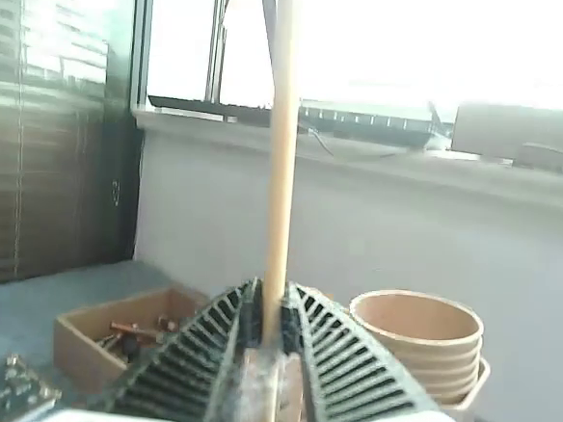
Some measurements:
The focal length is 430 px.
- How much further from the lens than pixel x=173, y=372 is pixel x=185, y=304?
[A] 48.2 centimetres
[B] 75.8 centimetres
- A
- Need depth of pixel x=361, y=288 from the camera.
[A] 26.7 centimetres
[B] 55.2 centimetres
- B
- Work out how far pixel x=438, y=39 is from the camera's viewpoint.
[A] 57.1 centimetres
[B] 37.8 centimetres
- A
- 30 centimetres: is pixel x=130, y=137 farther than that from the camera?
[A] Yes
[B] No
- A
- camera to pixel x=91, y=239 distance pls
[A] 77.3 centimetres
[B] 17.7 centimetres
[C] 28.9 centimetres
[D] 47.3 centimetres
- A
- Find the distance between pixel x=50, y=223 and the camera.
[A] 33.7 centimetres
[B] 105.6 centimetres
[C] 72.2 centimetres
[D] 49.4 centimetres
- C
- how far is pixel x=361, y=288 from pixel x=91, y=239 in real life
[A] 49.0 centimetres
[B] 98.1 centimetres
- A
